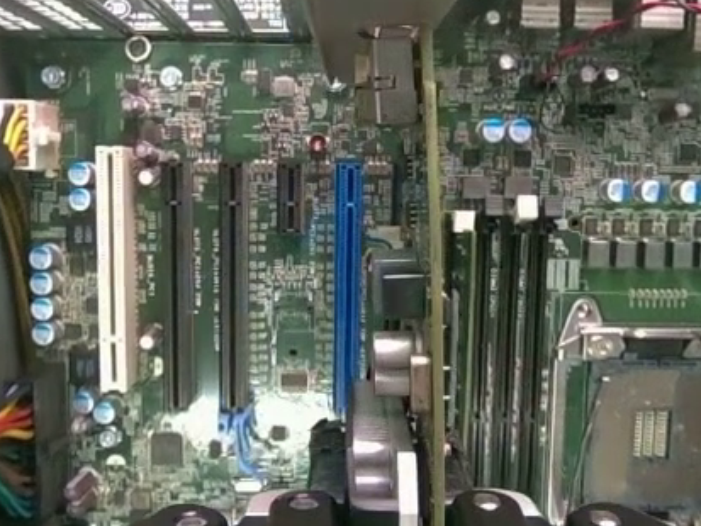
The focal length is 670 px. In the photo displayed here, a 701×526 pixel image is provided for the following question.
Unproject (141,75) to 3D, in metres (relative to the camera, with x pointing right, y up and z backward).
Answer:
(-0.074, 0.067, -0.235)

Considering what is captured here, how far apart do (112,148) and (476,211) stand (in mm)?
129

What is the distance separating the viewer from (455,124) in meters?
0.240

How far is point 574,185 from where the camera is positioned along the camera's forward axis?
24.3cm

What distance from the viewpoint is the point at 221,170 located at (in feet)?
0.757

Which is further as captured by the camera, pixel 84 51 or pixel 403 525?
pixel 84 51

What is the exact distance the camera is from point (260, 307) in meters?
0.246

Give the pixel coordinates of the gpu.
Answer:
[433,336]

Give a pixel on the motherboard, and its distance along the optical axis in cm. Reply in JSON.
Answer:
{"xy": [248, 267], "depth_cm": 24.4}

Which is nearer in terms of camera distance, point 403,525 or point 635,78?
point 403,525

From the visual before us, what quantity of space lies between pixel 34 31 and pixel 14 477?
0.487ft

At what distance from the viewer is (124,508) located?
25.4 centimetres

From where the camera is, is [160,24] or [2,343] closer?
[160,24]

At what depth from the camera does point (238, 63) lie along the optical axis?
0.235m

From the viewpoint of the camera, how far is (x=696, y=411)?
0.253 m

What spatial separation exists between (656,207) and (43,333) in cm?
22.6

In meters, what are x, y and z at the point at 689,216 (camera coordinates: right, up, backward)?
(0.125, 0.017, -0.245)

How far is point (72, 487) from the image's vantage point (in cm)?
24.2

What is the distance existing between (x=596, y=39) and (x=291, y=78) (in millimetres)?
109
